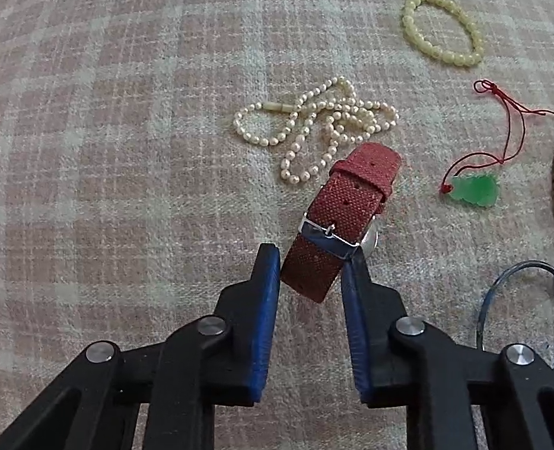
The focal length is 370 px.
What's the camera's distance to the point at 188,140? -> 16.9 centimetres
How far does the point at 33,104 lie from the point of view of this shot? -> 17.0 centimetres
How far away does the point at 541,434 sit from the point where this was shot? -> 4.4 centimetres
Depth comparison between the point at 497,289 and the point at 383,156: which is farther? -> The point at 497,289
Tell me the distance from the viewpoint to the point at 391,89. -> 18.2 centimetres
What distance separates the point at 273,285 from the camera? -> 10.2 centimetres
